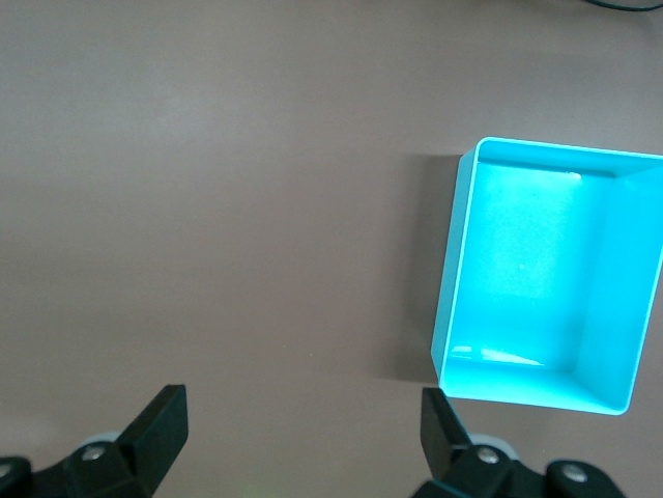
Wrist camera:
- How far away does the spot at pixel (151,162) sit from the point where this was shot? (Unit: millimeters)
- 575 mm
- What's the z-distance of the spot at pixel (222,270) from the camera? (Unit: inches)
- 23 in
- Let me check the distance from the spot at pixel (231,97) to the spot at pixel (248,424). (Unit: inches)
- 19 in
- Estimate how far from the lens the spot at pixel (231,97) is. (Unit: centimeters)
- 56 cm
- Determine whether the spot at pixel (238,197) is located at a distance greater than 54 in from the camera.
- no
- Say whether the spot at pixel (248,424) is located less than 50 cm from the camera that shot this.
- no
